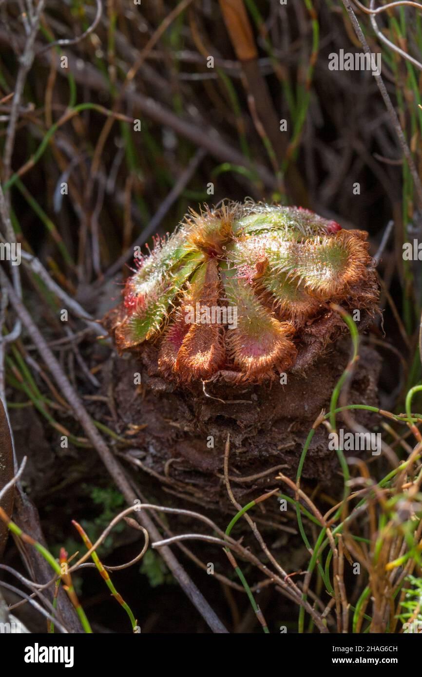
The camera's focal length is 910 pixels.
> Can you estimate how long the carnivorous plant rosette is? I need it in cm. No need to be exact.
4 centimeters.
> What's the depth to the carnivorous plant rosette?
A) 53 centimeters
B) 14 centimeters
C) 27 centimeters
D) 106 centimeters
B)
